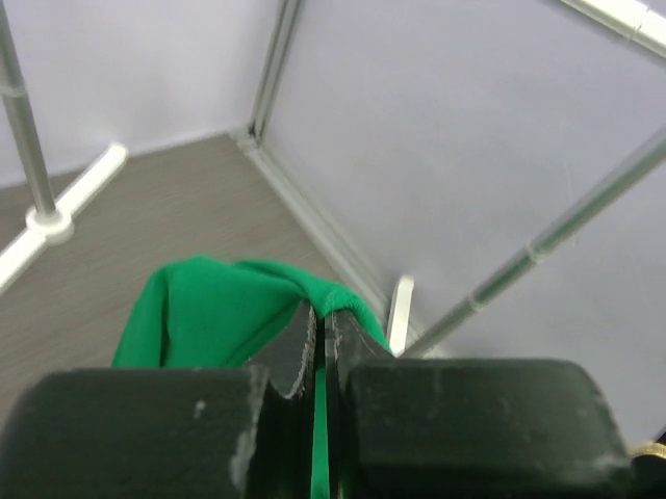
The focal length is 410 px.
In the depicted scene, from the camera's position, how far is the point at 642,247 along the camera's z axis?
0.484 meters

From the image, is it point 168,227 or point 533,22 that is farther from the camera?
point 168,227

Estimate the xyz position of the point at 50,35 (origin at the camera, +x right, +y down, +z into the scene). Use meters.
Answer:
(-0.362, -0.276, 0.516)

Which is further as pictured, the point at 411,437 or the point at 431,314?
the point at 431,314

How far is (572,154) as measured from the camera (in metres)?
0.498

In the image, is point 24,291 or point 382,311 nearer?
point 24,291

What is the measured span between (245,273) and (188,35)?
0.605 m

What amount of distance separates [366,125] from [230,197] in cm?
28.5

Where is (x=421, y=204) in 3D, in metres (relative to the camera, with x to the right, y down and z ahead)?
(0.149, -0.080, 0.690)

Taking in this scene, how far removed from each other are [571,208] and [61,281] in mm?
645

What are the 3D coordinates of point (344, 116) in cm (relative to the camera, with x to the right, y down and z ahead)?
(2.0, -24.3, 73.5)

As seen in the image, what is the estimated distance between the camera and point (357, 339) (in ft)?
0.329

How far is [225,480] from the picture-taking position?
2.9 centimetres

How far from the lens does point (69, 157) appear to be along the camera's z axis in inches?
26.49

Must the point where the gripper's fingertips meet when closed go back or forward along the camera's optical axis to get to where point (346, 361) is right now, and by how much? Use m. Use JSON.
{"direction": "back", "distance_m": 0.063}

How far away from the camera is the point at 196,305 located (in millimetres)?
205

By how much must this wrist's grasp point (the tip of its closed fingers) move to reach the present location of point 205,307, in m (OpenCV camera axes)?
(-0.060, 0.009, 0.052)

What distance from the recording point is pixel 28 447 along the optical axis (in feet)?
0.099

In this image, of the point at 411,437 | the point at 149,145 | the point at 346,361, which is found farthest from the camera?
the point at 149,145

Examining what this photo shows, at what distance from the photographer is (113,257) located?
62.6 cm

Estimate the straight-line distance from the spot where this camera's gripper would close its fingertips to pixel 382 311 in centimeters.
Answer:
62.7

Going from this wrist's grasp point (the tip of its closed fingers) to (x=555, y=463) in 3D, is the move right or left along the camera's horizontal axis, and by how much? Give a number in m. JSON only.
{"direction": "right", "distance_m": 0.020}

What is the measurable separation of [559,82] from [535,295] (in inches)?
11.73

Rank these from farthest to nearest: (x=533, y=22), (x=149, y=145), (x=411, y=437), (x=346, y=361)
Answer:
(x=149, y=145)
(x=533, y=22)
(x=346, y=361)
(x=411, y=437)

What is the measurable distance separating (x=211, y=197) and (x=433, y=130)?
1.344 ft

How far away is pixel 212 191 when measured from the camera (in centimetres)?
76.3

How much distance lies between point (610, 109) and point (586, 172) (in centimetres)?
7.5
